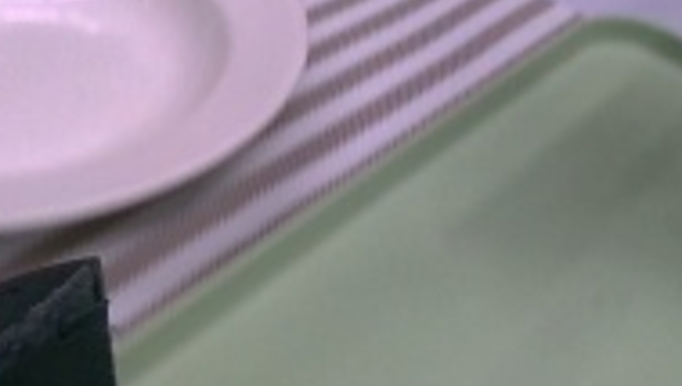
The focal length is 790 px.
Input: Camera-to-pixel [272, 153] range? Answer in centimeters.
Output: 30.4
Input: Seen from the camera, which is farther off, pixel [243, 214] or pixel [113, 73]?
Output: pixel [113, 73]
Input: Seen from the camera, which is farther off, pixel [214, 12] or pixel [185, 167]?
Output: pixel [214, 12]
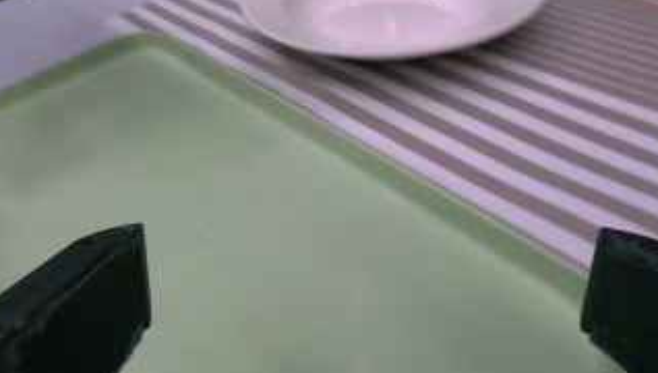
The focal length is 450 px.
Input: Camera-to-pixel [375, 355] range? Answer in centimeters.
Output: 16.6
Input: Seen from the camera, which is farther off, pixel [141, 69] or pixel [356, 177]?
Output: pixel [141, 69]
Input: Seen from the camera, which is farther off, pixel [42, 19] or pixel [286, 340]?
Output: pixel [42, 19]
